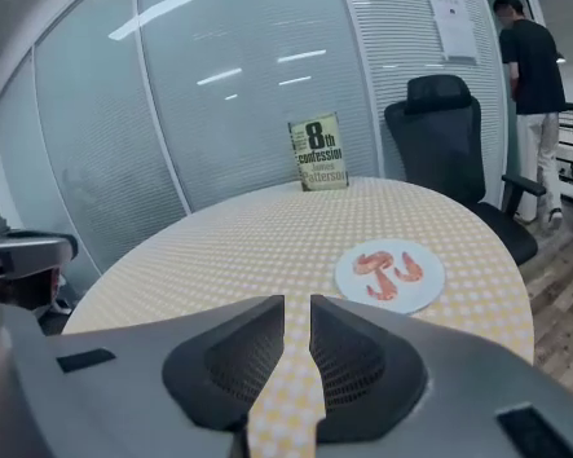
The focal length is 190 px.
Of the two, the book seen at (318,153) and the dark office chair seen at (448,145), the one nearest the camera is the book.
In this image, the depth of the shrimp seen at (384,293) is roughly 24 cm.
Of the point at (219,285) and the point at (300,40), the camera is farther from the point at (300,40).
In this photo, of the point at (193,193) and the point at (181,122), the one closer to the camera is the point at (181,122).
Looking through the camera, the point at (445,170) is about 76 cm away.
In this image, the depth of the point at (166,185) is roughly 98 cm.
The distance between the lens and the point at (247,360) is 7 cm.
